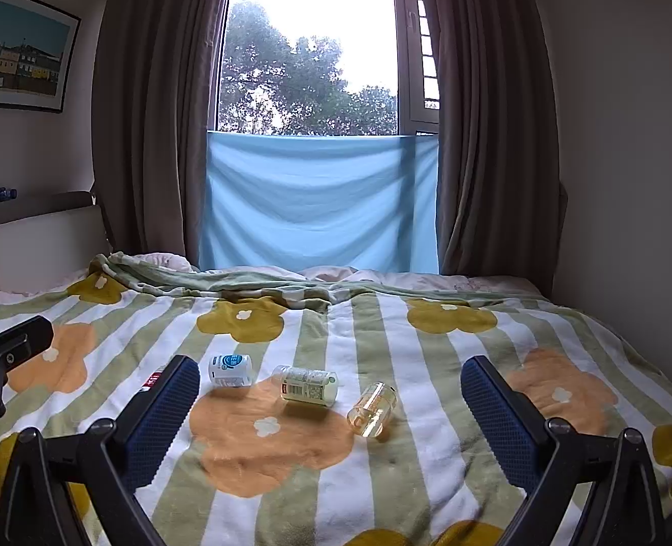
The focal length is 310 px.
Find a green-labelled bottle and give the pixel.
308,385
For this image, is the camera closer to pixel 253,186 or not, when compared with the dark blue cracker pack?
This image doesn't seem to have a dark blue cracker pack in it.
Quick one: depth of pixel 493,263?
125.5 cm from the camera.
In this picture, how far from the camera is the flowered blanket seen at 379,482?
Looks like 34.8 cm.
